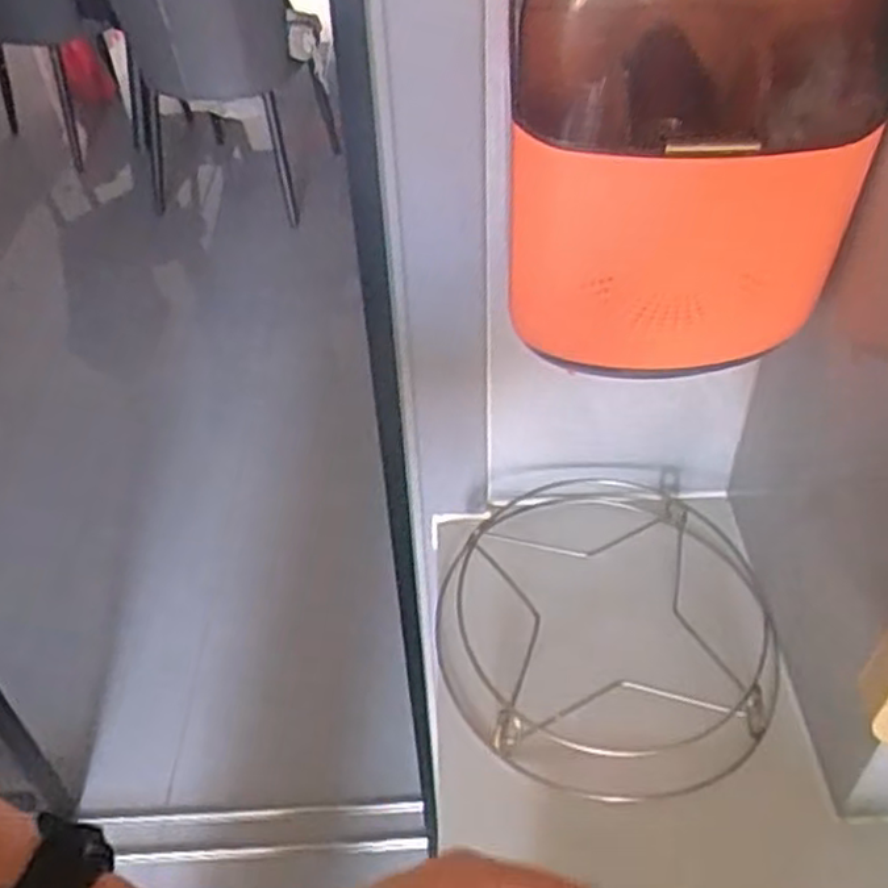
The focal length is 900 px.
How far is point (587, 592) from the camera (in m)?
0.652
